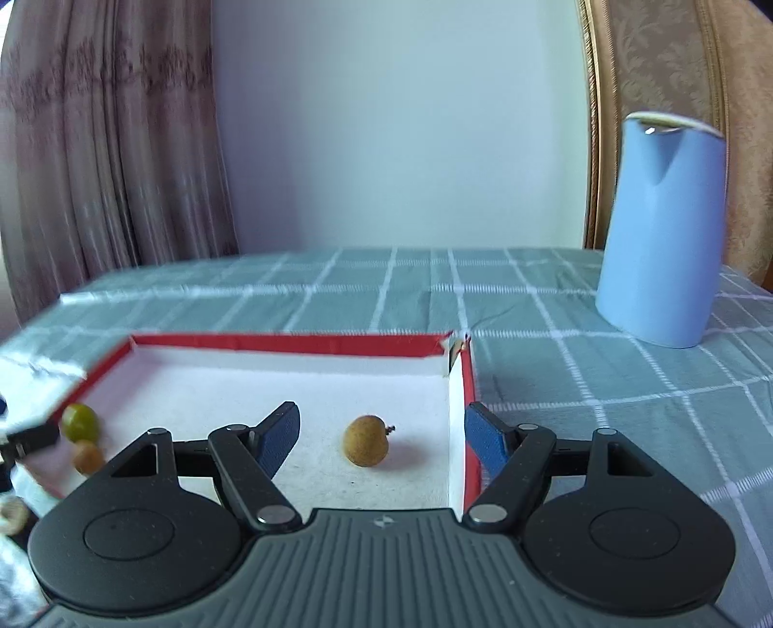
The small yellow-brown fruit at pixel (x=366, y=446) is approximately 2.7 cm in width.
The scene depth at the light blue kettle is 28.1 cm.
